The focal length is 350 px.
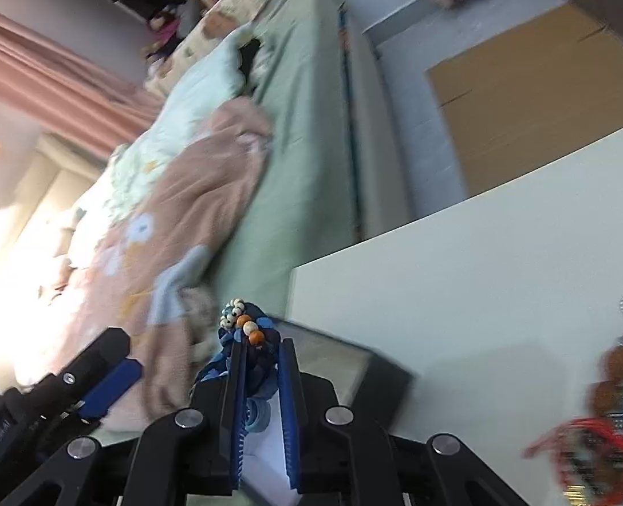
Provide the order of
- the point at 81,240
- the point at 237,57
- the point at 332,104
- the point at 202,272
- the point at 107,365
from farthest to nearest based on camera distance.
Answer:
the point at 81,240, the point at 237,57, the point at 332,104, the point at 202,272, the point at 107,365

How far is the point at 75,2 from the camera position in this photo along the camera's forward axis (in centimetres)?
153.1

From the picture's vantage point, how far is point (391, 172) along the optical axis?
753mm

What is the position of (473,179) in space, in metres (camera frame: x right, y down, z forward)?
(0.409, -0.181, 0.804)

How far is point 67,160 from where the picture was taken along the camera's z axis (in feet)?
6.446

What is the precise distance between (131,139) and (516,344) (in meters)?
2.262

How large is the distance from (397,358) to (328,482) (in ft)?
0.589

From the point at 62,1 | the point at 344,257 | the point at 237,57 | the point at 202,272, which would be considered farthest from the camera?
the point at 62,1

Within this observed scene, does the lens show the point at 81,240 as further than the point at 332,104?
Yes

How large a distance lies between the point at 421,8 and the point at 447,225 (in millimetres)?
1547

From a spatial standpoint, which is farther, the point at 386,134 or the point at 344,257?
the point at 386,134

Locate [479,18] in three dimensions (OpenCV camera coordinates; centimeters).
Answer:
(70.1, -90.7, 104.2)

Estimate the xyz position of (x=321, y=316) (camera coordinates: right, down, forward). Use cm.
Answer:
(0.9, 5.5, 30.2)

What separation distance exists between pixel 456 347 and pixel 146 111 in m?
2.044

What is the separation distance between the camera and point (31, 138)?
5.960 ft

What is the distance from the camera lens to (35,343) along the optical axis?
1.224 meters

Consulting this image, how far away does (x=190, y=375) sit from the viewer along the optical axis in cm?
36.4

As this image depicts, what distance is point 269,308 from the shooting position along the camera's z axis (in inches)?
14.23

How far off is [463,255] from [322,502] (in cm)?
18.6

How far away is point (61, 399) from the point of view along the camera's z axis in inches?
4.91

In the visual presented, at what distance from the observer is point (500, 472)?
146 mm

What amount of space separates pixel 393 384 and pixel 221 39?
5.808ft

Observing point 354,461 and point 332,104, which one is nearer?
point 354,461
